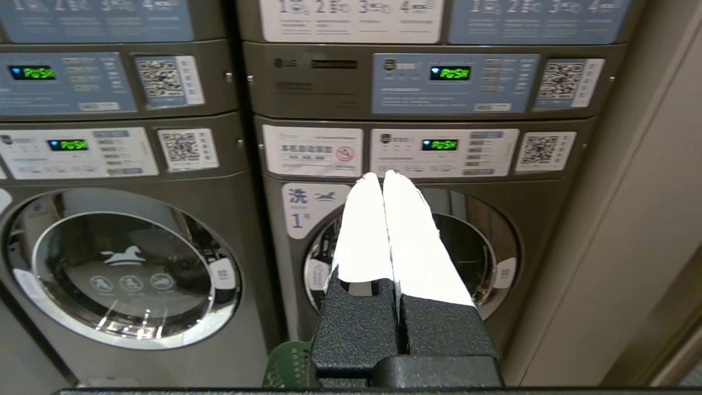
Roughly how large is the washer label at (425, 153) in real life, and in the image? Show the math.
True size ≈ 27.9 cm
Endpoints: (371, 153), (513, 153)
Size in the image = 513 − 371 = 142 px
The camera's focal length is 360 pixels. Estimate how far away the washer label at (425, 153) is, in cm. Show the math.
Distance from the camera = focal length × true size / size in the image = 360 × 27.9 / 142 = 70.7 cm
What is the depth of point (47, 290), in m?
0.885
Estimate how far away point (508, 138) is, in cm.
68.3
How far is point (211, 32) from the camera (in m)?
0.603
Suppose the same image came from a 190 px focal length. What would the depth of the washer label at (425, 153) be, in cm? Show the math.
Distance from the camera = focal length × true size / size in the image = 190 × 27.9 / 142 = 37.3 cm
